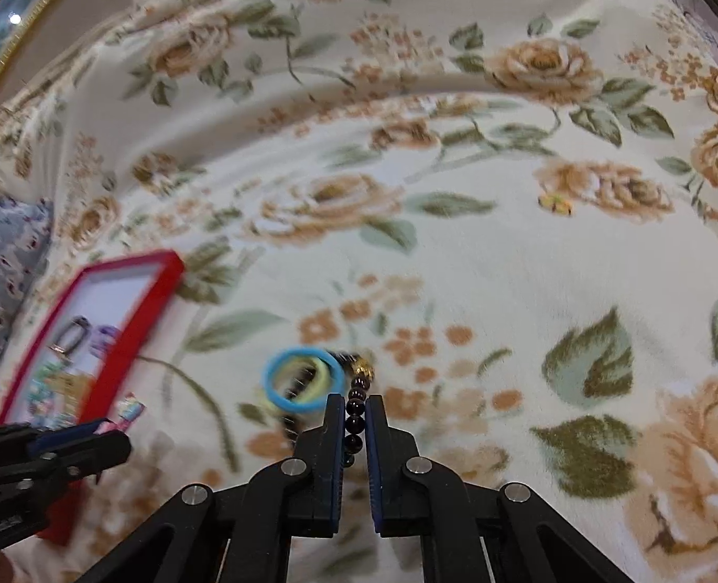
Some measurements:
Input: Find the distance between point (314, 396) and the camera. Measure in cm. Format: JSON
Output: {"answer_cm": 15.5}
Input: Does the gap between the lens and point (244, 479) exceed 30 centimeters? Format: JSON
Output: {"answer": false}
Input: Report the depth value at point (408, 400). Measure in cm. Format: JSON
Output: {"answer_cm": 14.7}
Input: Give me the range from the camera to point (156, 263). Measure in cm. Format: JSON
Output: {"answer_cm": 29.1}
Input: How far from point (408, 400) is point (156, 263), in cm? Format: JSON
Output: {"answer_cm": 28.9}
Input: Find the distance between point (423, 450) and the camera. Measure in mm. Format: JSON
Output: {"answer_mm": 126}
